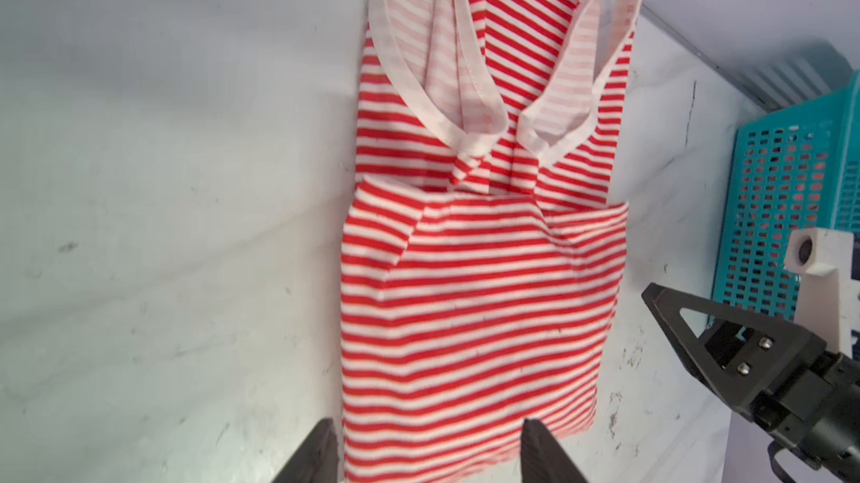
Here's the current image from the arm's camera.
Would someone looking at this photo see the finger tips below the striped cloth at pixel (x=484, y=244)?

yes

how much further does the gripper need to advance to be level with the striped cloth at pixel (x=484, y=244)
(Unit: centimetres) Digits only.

14.0

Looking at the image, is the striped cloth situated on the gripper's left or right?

right

